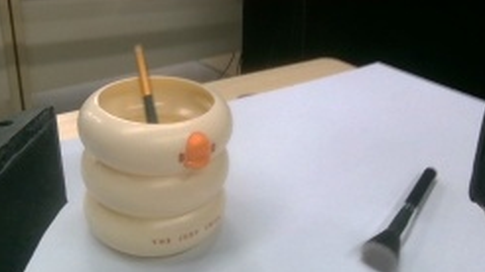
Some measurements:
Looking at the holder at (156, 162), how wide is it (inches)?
approx. 3.8 inches
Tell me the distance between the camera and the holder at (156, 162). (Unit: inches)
approx. 9.9 inches
